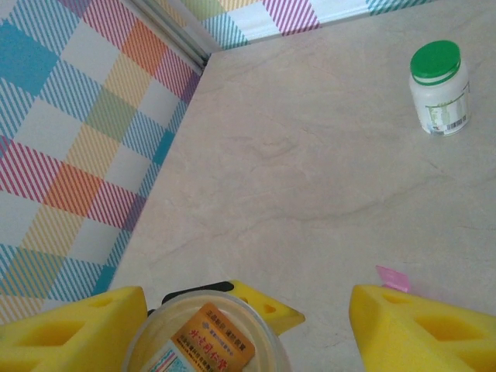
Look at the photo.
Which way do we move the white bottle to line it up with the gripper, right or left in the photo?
left

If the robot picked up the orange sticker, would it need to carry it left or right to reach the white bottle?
right

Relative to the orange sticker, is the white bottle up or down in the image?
up

